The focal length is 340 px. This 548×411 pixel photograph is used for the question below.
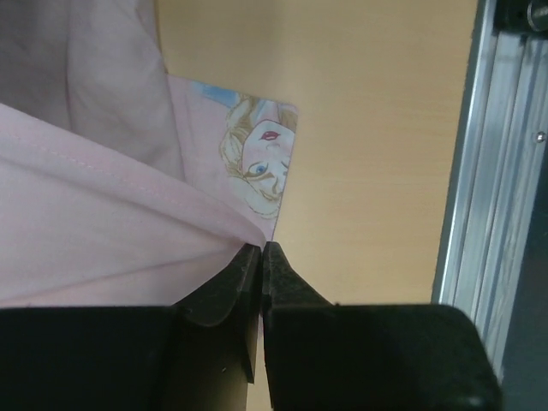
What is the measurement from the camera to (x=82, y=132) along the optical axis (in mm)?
201

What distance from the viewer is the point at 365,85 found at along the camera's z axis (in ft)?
0.81

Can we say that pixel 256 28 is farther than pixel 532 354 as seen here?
No

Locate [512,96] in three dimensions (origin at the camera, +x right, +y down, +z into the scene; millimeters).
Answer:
(202, -98, 283)

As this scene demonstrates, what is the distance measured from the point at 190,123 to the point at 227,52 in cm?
5.2

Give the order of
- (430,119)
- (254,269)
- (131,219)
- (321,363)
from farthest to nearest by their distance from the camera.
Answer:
(430,119) → (131,219) → (254,269) → (321,363)

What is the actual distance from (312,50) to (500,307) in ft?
0.98

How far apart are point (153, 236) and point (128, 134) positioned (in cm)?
6.7

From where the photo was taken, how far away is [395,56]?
24.8 cm

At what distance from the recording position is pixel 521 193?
0.31m

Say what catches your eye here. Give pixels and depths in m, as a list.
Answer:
- metal rail (488, 171): 0.291 m
- blonde princess (257, 158): 0.233 m

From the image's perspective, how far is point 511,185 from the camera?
0.987ft

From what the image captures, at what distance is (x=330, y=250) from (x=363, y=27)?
0.541 feet

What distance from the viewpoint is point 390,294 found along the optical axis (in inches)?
11.27

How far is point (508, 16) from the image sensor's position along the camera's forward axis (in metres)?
0.26

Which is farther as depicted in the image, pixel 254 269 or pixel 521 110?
pixel 521 110

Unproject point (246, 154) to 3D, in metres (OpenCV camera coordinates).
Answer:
(-0.021, -0.038, 0.230)

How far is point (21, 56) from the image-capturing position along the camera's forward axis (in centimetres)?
18.4
